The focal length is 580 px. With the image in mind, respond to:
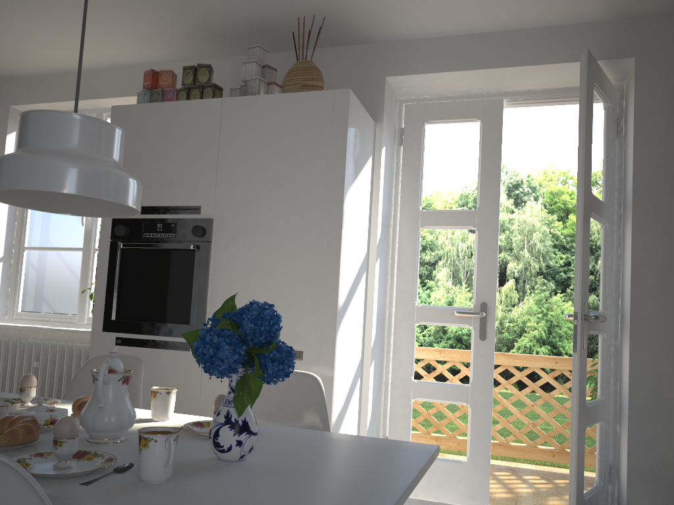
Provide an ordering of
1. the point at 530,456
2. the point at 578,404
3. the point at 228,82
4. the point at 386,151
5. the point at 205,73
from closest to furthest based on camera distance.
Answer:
the point at 578,404
the point at 205,73
the point at 386,151
the point at 228,82
the point at 530,456

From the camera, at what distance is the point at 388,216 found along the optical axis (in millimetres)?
3438

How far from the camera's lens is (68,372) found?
3.62 metres

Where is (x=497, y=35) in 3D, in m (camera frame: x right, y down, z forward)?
(0.86, -1.28, 3.11)

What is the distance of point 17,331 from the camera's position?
3.93 meters

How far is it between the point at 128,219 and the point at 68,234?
1279 mm

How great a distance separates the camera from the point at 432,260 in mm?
12133

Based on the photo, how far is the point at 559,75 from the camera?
314 cm

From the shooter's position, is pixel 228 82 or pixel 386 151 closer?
pixel 386 151

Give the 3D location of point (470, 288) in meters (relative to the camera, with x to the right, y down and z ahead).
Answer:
(2.74, 0.27, 11.98)

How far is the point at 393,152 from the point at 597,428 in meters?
1.90

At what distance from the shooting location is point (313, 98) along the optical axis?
2845 mm

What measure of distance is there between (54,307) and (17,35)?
177 cm

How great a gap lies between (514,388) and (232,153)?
3566mm

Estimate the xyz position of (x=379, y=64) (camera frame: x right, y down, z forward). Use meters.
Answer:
(0.24, -1.20, 3.30)

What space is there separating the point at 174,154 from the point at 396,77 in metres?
1.30

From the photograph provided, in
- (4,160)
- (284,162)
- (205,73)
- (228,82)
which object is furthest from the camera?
(228,82)

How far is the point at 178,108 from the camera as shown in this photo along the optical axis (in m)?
3.08

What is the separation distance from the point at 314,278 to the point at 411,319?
0.90m

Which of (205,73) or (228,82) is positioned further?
(228,82)

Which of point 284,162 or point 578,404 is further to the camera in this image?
point 284,162

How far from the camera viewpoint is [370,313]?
3.19 metres

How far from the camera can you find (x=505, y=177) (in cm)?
1206
